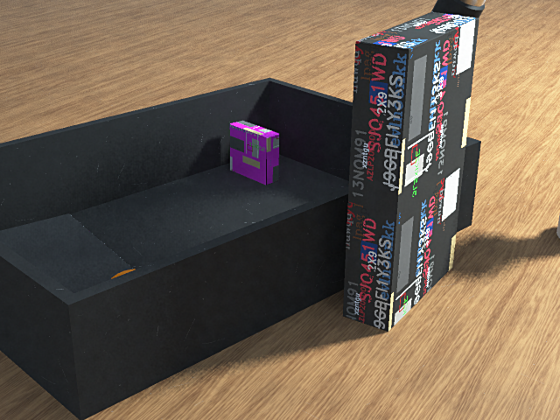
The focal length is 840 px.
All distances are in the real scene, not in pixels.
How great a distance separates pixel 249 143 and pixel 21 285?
1.772ft

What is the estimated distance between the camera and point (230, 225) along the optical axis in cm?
111.4

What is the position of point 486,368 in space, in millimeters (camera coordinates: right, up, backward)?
(204, -157, -827)

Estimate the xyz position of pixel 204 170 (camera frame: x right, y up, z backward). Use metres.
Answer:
(-0.116, 0.061, -1.286)

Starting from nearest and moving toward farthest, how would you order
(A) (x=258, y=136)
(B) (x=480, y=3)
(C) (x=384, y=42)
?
(C) (x=384, y=42) < (B) (x=480, y=3) < (A) (x=258, y=136)

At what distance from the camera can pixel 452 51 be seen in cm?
85.1

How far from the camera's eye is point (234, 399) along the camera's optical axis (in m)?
0.780

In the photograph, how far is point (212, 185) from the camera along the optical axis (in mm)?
1238

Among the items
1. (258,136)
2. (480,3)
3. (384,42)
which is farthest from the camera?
(258,136)

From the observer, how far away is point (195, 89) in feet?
5.559

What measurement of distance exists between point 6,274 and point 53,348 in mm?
88

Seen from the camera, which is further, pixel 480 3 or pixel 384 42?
pixel 480 3

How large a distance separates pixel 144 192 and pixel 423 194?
1.576 ft

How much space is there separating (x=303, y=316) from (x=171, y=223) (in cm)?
28.2

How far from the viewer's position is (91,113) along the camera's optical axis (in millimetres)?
1549

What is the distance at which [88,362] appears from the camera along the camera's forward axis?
735 mm

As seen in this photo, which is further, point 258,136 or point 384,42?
point 258,136

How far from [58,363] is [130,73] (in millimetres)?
1135

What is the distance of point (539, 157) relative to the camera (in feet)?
4.480

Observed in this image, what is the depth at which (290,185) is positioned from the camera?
123.8 centimetres

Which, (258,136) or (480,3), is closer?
(480,3)

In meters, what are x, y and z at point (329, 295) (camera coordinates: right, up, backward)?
(0.056, -0.097, -0.952)

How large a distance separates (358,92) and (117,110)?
33.48 inches
